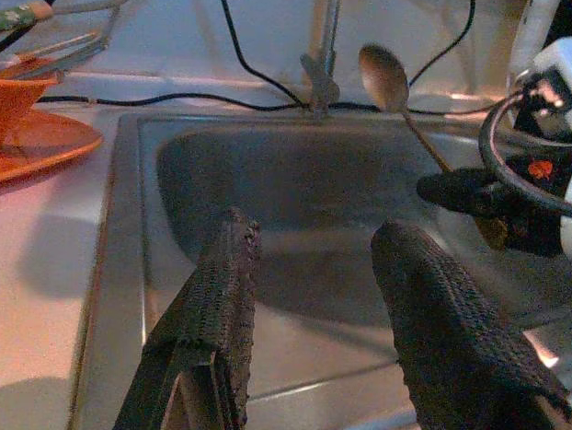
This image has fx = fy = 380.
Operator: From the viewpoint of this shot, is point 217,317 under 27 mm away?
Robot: no
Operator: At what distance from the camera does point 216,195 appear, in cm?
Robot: approximately 44.2 cm
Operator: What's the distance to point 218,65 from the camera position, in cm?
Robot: approximately 49.4 cm
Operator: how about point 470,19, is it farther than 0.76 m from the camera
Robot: no
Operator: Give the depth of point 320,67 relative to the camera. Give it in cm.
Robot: approximately 45.7 cm
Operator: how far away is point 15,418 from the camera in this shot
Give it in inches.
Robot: approximately 4.0 in
